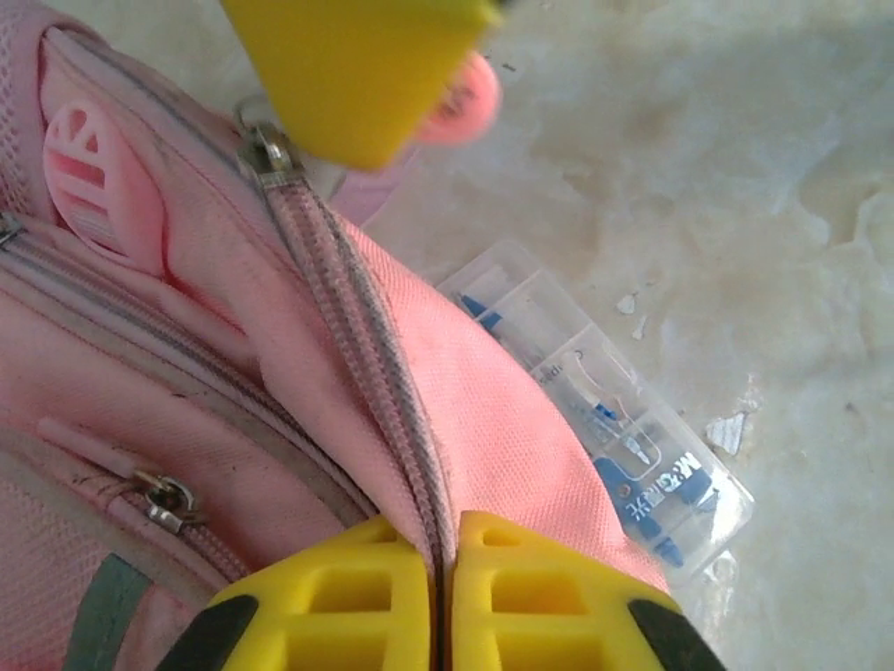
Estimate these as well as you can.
Would nudging the zip slider at <172, 509> a little to the right in the camera's view make the gap between the zip slider at <172, 509> and the gripper smaller or larger? -> Smaller.
Suppose the picture is rotated 180 degrees. Which side of the gripper would the grey strip at <116, 590> then be on, left or right? -> Right.
With respect to the grey strip at <116, 590>, does a rightward slide of the gripper in the camera image move it away from it or toward it? -> Away from it.
From the wrist camera's view, if the gripper slides left, is it moving away from or toward the zip slider at <172, 509>? -> Toward.
If the image were cropped to keep only x >= width / 2, would the part of the backpack at <233, 383> be cut out? -> Yes.
